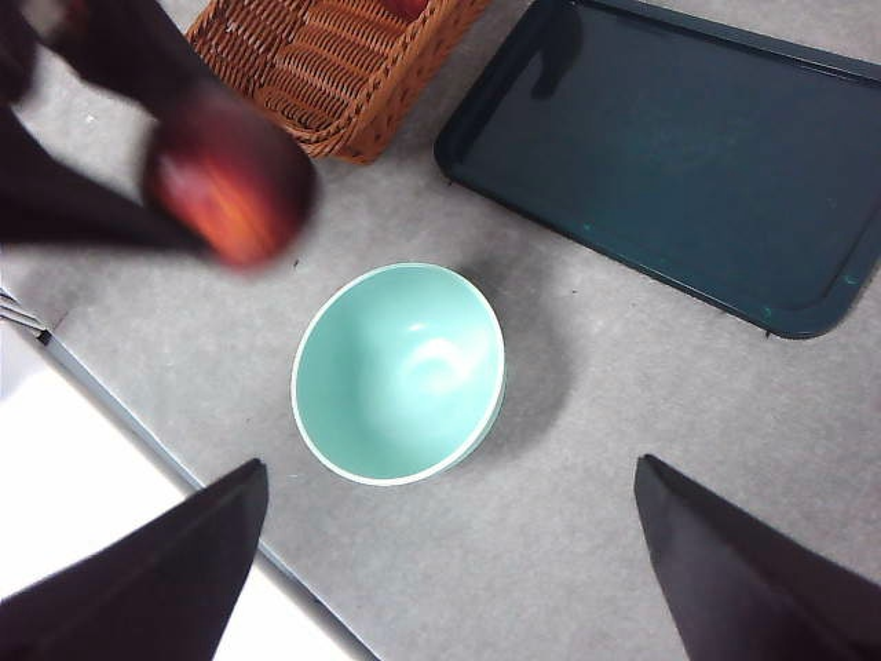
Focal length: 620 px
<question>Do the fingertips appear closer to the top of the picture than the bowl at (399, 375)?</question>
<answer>No.</answer>
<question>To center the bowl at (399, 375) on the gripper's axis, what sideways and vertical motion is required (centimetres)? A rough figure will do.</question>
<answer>Aligning the claw with the bowl at (399, 375) in the gripper frame takes 3 centimetres to the left and 9 centimetres down.</answer>
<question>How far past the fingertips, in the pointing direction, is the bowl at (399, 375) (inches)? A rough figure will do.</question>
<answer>Close to 9 inches.</answer>
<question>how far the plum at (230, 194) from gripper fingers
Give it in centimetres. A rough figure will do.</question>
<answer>9 centimetres, roughly.</answer>
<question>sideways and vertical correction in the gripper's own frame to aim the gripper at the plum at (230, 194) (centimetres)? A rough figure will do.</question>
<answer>Go 6 centimetres to the left and 5 centimetres up.</answer>
